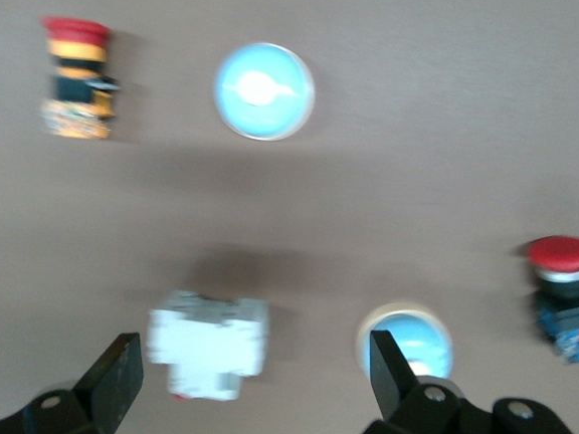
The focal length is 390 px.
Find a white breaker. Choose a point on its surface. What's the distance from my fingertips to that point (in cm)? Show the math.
Where the fingertips would meet: pixel (255, 338), depth ≈ 16.4 cm
White breaker: pixel (209, 340), depth ≈ 27.4 cm
Forward = object depth - fingertip depth = 27.4 - 16.4 = 11.0 cm
Right of the fingertips ≈ -3.9 cm
Down from the fingertips ≈ 4.2 cm
Total distance = √(forward² + right² + down²) = √(11.0² + (-3.9)² + 4.2²) = 12.4 cm
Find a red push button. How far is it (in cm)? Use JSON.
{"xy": [562, 286], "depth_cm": 24.9}
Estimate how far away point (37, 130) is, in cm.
29.5
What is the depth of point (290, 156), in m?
0.278
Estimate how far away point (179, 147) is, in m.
0.286
